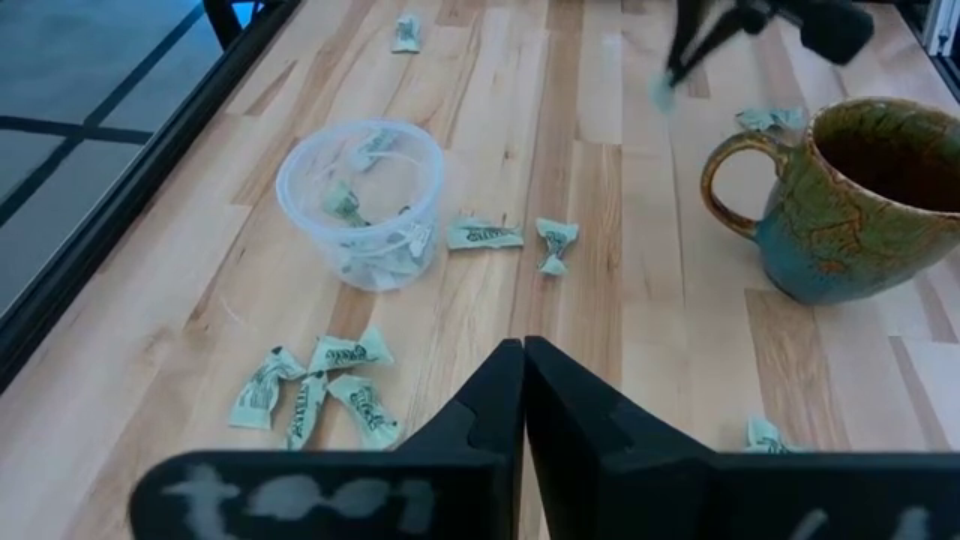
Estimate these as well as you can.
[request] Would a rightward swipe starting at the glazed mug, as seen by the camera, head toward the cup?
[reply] No
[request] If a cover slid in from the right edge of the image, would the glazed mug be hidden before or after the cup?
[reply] Before
